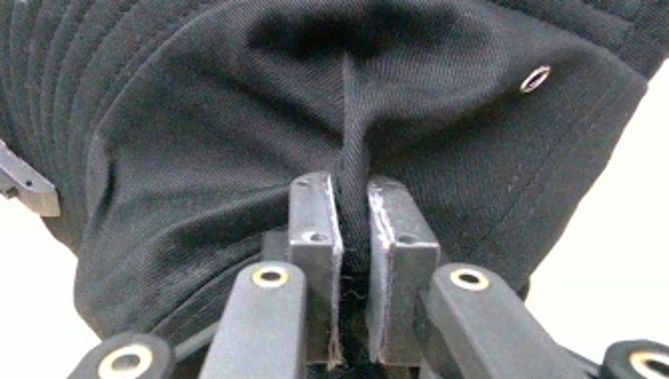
Q1. For this image, determine the depth of the spot at 85,11. Report lengths in centimetres. No need to be exact. Answer in a sentence.
A1. In camera coordinates, the spot at 85,11 has a depth of 12cm.

Q2. I want to know how far the spot at 467,301 is from the camera. Report lengths in centimetres. No need to be exact. Answer in a sentence.
A2. The spot at 467,301 appears at a camera distance of 6cm.

Q3. Which is nearest the camera out of the spot at 143,27 and the spot at 289,369? Answer in a sentence.
A3. Between the spot at 289,369 and the spot at 143,27, the nearer to the camera turns out to be the spot at 289,369.

Q4. The spot at 159,303 closer than 20cm to the lens? True or false?
A4. True

Q5. Let me know the depth of the spot at 143,197. Report lengths in centimetres. No need to be exact. Answer in a sentence.
A5. Relative to the camera, the spot at 143,197 sits at a depth of 11cm.

Q6. what is distance between the spot at 143,197 and the spot at 289,369
Report lengths in centimetres. No need to be exact. Answer in a sentence.
A6. The 3D distance between the spot at 143,197 and the spot at 289,369 comes to 7cm.

Q7. what's the real distance the spot at 541,163 to the spot at 85,11
Report lengths in centimetres. No need to be exact. Answer in a sentence.
A7. distance from the spot at 541,163 to the spot at 85,11 is roughly 13cm

Q8. Where along the depth axis is the spot at 541,163, counting from the camera? Report lengths in centimetres. No need to be exact. Answer in a sentence.
A8. The range from the camera to the spot at 541,163 is 11cm.

